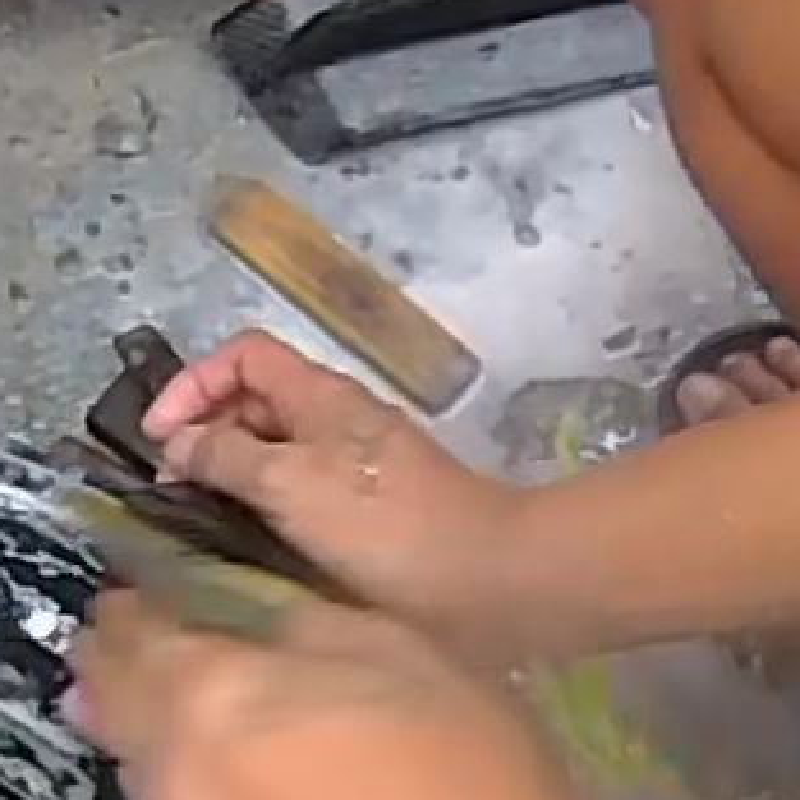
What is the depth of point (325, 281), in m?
0.775
